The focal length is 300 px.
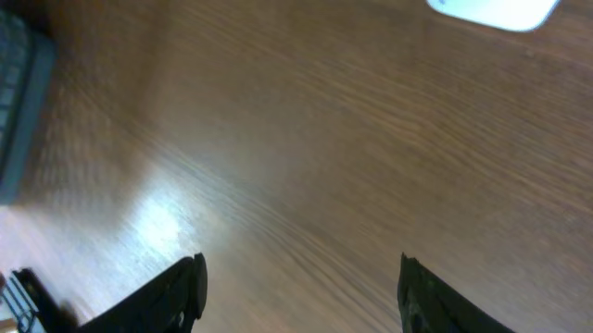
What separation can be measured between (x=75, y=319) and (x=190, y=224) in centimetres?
28.1

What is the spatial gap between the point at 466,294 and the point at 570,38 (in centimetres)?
21.6

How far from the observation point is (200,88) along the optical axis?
377 millimetres

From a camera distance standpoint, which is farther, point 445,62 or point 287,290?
point 287,290

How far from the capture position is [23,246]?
0.53 metres

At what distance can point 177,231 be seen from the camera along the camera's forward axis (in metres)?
0.38

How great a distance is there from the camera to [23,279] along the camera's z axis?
0.51m

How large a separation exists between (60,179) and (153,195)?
21.8cm

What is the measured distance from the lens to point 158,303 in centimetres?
6.9

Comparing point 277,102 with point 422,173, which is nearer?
point 422,173

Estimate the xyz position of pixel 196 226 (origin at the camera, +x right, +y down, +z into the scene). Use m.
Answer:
(-0.119, 0.074, 0.369)

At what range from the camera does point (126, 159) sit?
0.43m

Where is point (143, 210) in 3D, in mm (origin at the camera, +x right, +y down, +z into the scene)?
(-206, 61, 410)

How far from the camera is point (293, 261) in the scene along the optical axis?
313mm

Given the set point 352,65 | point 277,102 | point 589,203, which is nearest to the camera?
point 589,203

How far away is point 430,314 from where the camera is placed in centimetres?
7.3

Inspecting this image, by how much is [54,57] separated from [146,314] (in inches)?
24.91

